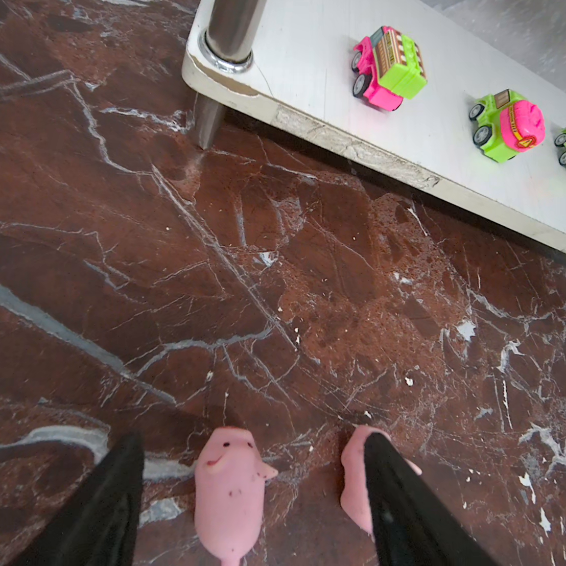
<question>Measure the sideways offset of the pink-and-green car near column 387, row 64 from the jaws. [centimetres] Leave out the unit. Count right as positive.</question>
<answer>7.5</answer>
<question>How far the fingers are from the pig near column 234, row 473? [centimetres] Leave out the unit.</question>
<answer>6.6</answer>
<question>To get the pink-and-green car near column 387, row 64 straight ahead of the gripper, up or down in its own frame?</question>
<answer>up</answer>
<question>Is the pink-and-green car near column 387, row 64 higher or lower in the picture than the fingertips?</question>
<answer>Higher</answer>
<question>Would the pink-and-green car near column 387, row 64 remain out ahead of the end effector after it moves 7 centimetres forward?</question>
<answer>Yep</answer>
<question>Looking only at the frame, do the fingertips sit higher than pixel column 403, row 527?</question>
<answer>Yep</answer>
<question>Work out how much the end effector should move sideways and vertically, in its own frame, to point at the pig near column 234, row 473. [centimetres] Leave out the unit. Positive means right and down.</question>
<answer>-0.9, 5.7</answer>
